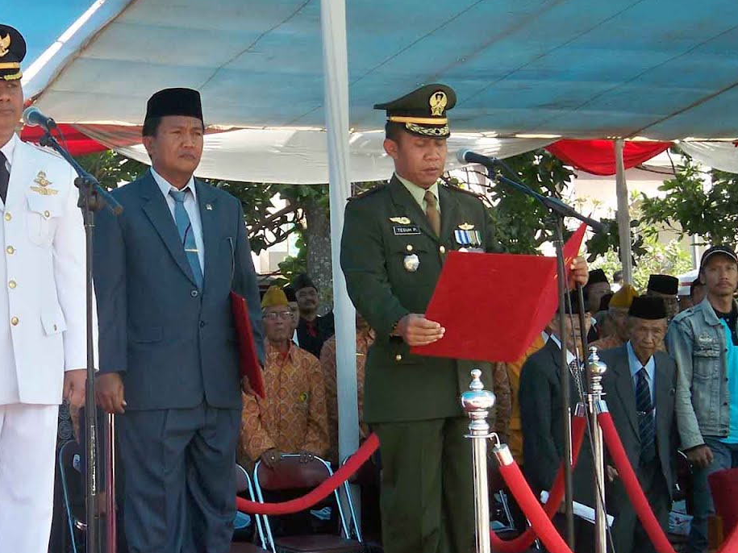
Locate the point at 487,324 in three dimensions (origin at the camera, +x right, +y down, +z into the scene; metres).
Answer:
(0.36, 0.14, 4.23)

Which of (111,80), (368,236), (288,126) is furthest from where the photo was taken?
(288,126)

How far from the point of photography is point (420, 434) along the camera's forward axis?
4.71 meters

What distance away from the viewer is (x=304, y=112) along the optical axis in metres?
10.8

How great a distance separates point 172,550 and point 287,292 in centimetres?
662

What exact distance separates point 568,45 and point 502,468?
594 centimetres

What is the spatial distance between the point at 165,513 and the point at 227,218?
1.05 metres

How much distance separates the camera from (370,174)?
12.6 m

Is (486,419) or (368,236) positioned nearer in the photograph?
(486,419)

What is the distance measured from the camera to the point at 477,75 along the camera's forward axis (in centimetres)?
995

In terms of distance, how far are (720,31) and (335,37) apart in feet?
12.9

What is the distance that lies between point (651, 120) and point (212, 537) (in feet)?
26.2

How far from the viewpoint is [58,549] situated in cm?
667

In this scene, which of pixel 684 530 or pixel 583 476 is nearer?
pixel 583 476

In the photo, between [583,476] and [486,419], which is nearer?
[486,419]

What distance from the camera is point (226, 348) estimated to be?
4.89 meters

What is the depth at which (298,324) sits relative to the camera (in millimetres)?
10194

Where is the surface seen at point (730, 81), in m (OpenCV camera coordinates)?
(2.76, -1.49, 10.85)

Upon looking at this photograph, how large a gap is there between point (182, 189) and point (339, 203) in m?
1.53

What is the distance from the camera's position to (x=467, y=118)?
37.0ft

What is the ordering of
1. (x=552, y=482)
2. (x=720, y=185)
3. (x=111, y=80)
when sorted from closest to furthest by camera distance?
1. (x=552, y=482)
2. (x=111, y=80)
3. (x=720, y=185)

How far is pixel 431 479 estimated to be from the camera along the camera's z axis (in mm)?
4726

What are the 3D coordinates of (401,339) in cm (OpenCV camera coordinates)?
(11, 21, 472)
